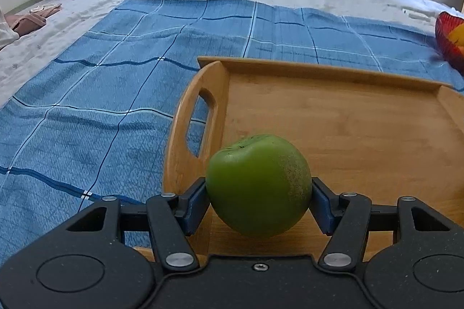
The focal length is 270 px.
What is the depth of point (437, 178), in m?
0.213
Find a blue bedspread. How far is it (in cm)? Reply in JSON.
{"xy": [84, 131], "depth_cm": 23.1}
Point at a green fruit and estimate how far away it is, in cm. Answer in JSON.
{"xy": [258, 180], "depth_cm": 11.9}
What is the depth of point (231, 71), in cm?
32.2
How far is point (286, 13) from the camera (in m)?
0.541
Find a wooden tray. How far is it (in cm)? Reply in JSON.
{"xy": [384, 137], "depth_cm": 25.4}
